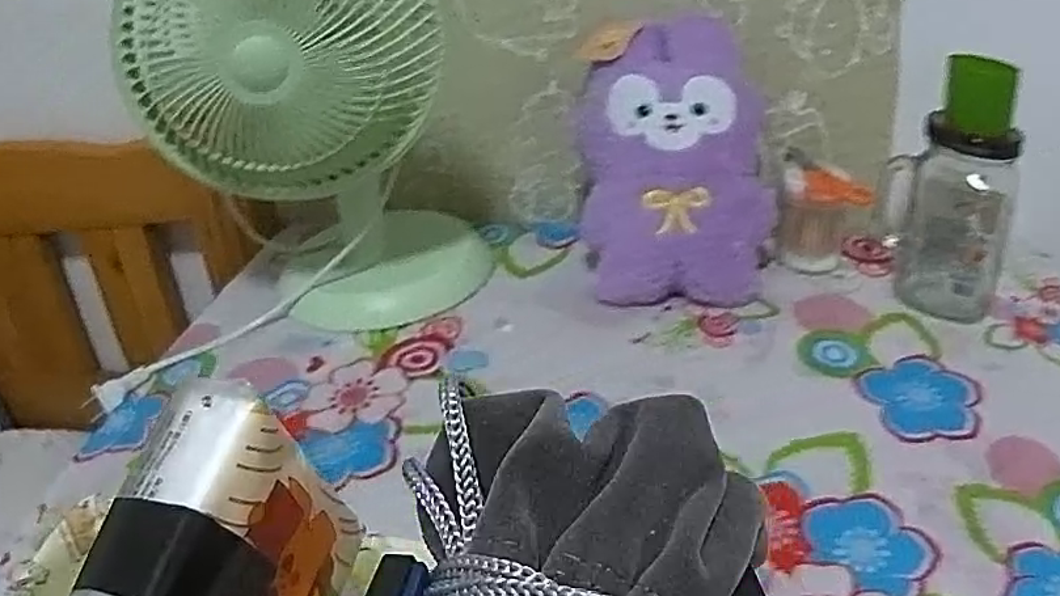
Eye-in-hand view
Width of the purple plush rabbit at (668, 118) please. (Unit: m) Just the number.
0.124

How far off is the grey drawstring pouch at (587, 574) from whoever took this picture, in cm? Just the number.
10.5

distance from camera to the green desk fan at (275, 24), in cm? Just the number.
40.8

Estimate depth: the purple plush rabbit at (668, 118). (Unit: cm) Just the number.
54.8

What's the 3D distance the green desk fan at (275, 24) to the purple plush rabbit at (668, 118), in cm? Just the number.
27.7

